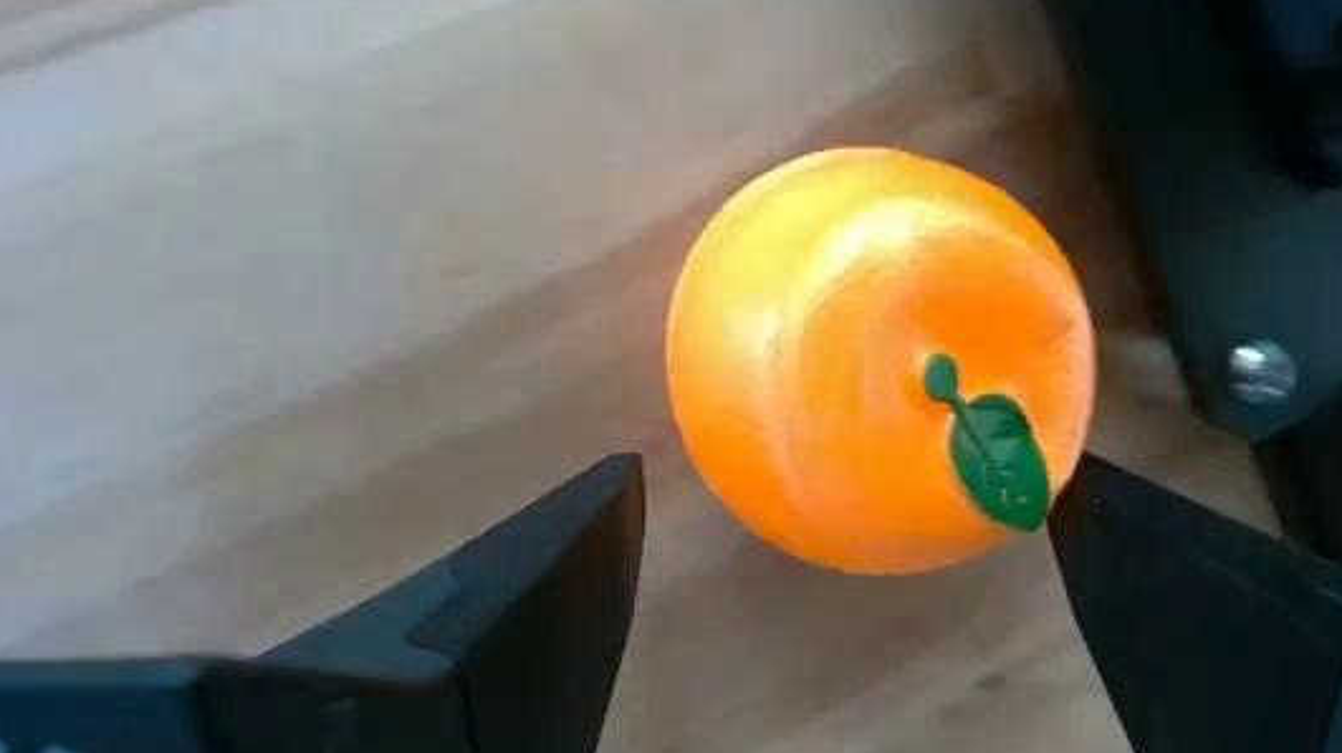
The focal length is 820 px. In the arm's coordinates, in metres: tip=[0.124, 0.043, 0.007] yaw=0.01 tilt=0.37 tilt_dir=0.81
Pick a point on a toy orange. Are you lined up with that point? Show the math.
Toy orange: at (883, 334)
Spot straight below the gripper: (858, 488)
Gap right in the picture ≈ -0.007 m (measured in the arm's xy plane; from this camera angle, the point appears right of the landing spot)
Gap up in the picture ≈ 0.022 m
Picture right, in the arm's axes = (cos(yaw), sin(yaw)) = (cos(0.01), sin(0.01)) = (1.000, 0.010)
Picture up, in the arm's axes = (-sin(yaw), cos(yaw)) = (-0.010, 1.000)
Move = gap right × picture right + gap up × picture up = -0.007 × (1.000, 0.010) + 0.022 × (-0.010, 1.000) = (-0.007, 0.022) m
Goal = tip + move = (0.124, 0.043) + (-0.007, 0.022) = (0.117, 0.065) m
Length of the move = √((-0.007)² + 0.022²) = 0.023 m
Lined up (within 0.02 m)? 0.023 ≥ 0.02, so no
